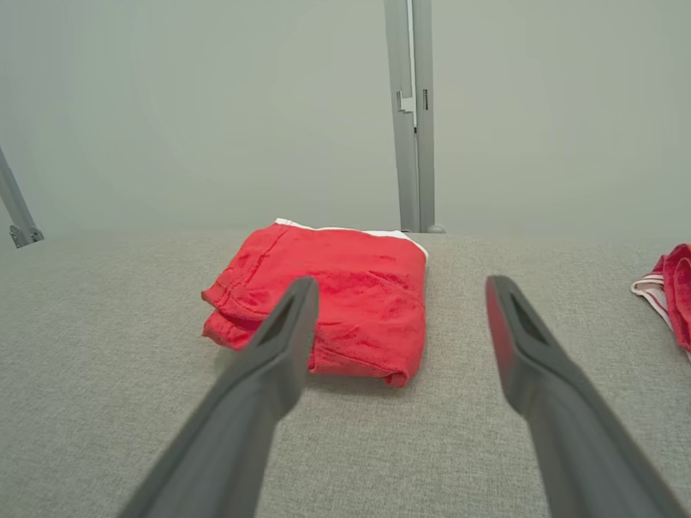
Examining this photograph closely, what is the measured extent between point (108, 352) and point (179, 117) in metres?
0.66

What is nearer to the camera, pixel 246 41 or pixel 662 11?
pixel 662 11

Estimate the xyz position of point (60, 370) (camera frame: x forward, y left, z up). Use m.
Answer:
(0.354, 0.226, -0.089)

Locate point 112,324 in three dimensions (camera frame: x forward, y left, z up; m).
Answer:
(0.402, 0.210, -0.059)

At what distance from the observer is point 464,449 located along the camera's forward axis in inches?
9.33

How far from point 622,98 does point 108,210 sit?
3.681ft

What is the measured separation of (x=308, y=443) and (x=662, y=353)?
0.820ft

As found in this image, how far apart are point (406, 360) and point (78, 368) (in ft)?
0.87

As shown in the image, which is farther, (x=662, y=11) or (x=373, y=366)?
(x=662, y=11)

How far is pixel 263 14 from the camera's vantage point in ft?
2.46

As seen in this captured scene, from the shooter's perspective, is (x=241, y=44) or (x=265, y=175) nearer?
(x=241, y=44)

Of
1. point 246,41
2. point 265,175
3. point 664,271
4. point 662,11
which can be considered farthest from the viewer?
point 265,175

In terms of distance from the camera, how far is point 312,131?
82.3 cm

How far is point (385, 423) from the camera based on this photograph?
260 mm

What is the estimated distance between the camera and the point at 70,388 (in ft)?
1.09

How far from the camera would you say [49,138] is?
102.8cm

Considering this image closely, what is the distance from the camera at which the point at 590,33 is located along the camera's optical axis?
0.61m

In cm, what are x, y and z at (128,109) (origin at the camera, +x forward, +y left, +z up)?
(92.6, 45.5, 31.7)

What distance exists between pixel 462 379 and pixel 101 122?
99.4 cm

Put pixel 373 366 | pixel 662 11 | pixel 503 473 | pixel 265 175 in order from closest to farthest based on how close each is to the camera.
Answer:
pixel 503 473 < pixel 373 366 < pixel 662 11 < pixel 265 175

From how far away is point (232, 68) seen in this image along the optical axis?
0.81m

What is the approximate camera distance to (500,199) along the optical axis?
779 millimetres

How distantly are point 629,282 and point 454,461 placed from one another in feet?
0.83
